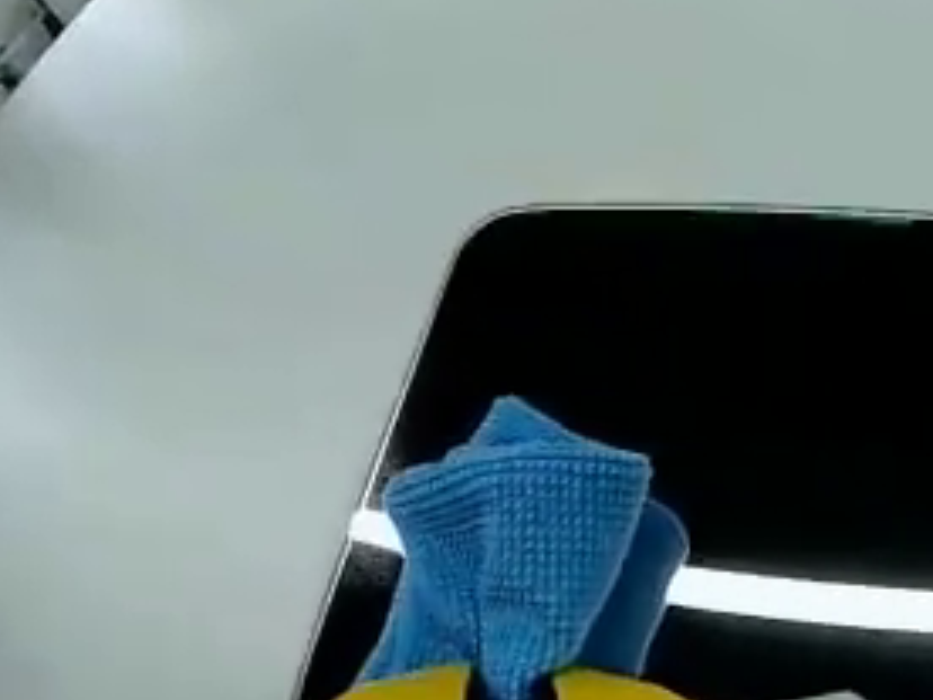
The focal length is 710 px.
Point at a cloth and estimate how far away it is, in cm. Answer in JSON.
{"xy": [542, 552], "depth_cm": 10.5}
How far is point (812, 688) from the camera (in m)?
0.11
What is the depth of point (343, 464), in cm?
18.7
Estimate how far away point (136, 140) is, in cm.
36.8
